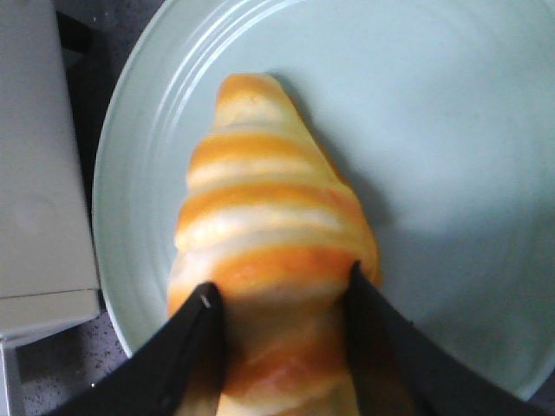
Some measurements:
- Say the depth of pixel (71,186). Use cm. Return JSON.
- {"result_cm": 20.0}
- Determine whether pixel (107,149) is positioned at a distance of less than 10 centimetres from the camera. Return JSON.
- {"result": false}
- Give me the difference in range between pixel (150,78) and pixel (362,149), the first being farther. Use cm. Return JSON.
- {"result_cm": 4.0}
- How far back from the lens is pixel (273,118) in cm? Return JSON.
- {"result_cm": 14.3}
- How far off is pixel (486,159) from whoever took this picture in cm? Return JSON.
- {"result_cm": 13.5}
- Measure how far pixel (362,149) and pixel (273,118) are from each other. Use cm. Return JSON.
- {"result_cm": 3.8}
- Pixel (451,103) is how far from the camera in cm? Return JSON.
- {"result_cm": 14.3}
